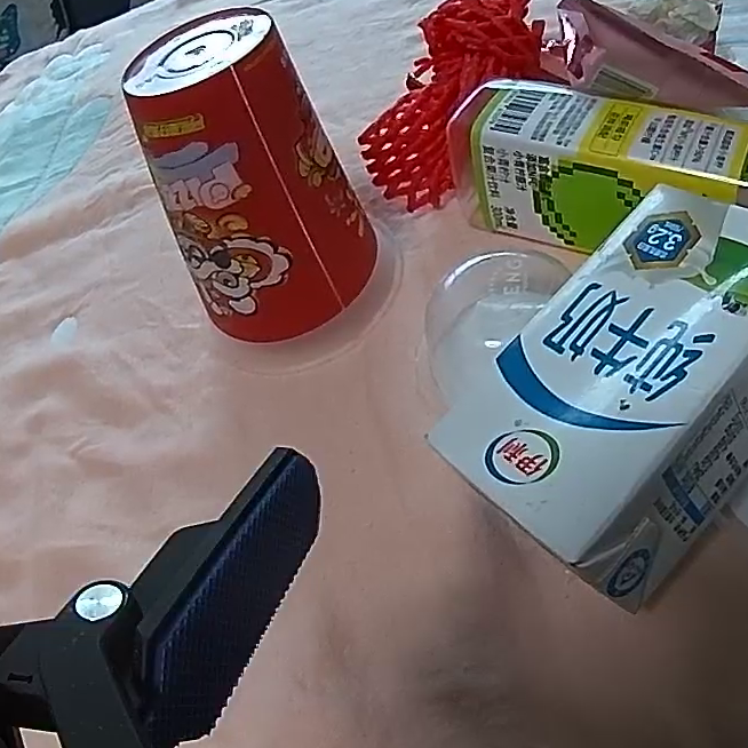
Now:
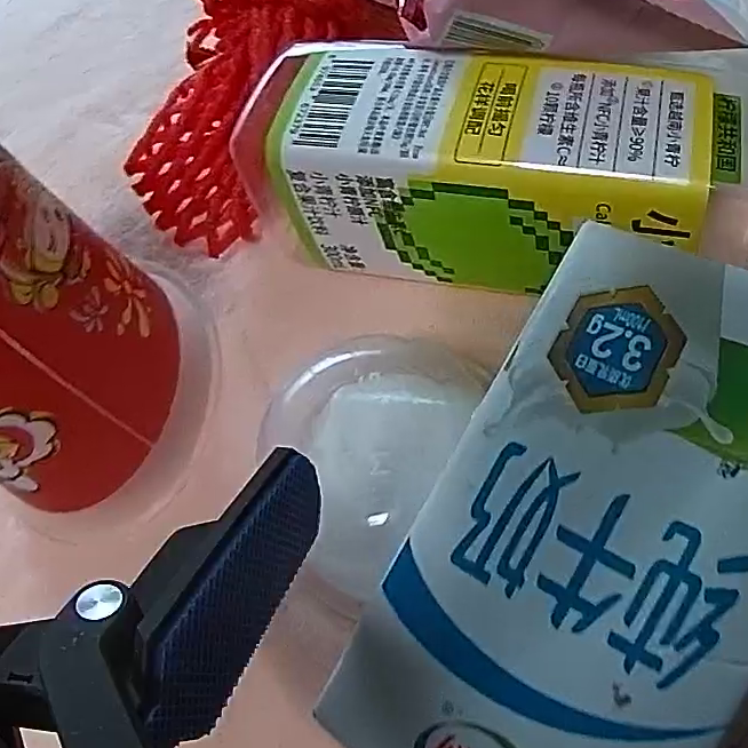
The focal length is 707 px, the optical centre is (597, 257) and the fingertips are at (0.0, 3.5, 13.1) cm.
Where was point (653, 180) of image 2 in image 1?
[705, 175]
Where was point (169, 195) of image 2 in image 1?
[386, 164]
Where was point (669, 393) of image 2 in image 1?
[686, 261]
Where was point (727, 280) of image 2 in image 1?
[730, 210]
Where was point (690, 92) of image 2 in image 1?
[738, 131]
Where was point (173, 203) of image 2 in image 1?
[387, 170]
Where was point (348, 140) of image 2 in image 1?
[525, 131]
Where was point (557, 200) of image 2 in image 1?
[646, 180]
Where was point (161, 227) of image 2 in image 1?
[377, 183]
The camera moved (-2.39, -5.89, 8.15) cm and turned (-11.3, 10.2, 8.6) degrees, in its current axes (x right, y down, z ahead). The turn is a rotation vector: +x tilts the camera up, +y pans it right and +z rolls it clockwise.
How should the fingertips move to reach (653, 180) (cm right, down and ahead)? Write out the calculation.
Match in image 1: (705, 175)
Lens distortion: small
Without the rotation = (705, 175) rotated by (11.3, -10.2, -8.6) degrees = (556, 24)
Parallax in y = 24 − 180 = -156 px
Pixels from centre = 24 − 257 = -233 px
Depth = (focal length × move down − pixels from centre × move ahead) / parallax = (707 × (-5.89) − (-233) × 8.15) / (-156) = (-4164.23 − (-1898.95)) / (-156) = -2265.28 / (-156) = 14.5 cm
Right of the camera = (x − centre x) × depth / focal length = (653 − 597) × 14.5 / 707 = 1.1 cm
Down from the camera = (y − centre y) × depth / focal length = (180 − 257) × 14.5 / 707 = -1.6 cm
Offset = (right, down, depth) − fingertips = (1.1, -1.6, 14.5) − (0.0, 3.5, 13.1) = (1.1, -5.1, 1.4) cm
Between the fingers? no
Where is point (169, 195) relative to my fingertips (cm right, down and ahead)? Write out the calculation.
Match in image 1: (386, 164)
Lens distortion: significant, but it mostly cancels in the depth
Without the rotation = (386, 164) rotated by (11.3, -10.2, -8.6) degrees = (202, 51)
Parallax in y = 51 − 195 = -144 px
Pixels from centre = 51 − 257 = -206 px
Depth = (focal length × move down − pixels from centre × move ahead) / parallax = (707 × (-5.89) − (-206) × 8.15) / (-144) = (-4164.23 − (-1678.9)) / (-144) = -2485.33 / (-144) = 17.3 cm
Right of the camera ≈ -12.1 cm
Down from the camera ≈ -1.8 cm
Offset = (right, down, depth) − fingertips = (-12.1, -1.8, 17.3) − (0.0, 3.5, 13.1) = (-12.1, -5.3, 4.2) cm
Between the fingers? no
